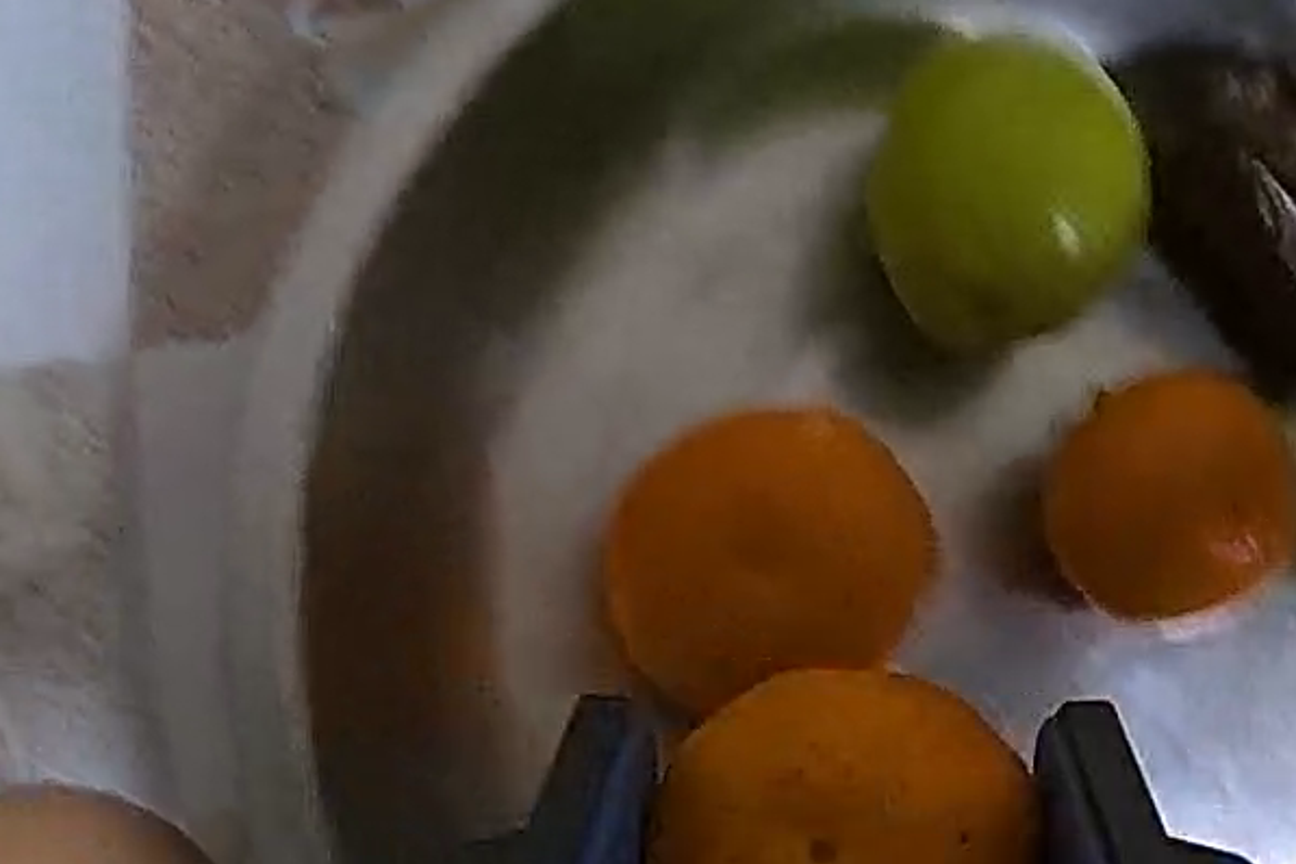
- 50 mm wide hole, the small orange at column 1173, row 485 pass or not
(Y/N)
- Y
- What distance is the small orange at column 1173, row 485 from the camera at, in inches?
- about 6.7 in
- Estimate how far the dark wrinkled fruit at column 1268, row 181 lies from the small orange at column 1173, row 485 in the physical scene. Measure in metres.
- about 0.057 m
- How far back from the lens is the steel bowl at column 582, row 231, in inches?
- about 7.0 in
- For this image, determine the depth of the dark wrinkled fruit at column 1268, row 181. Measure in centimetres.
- about 19.7 cm
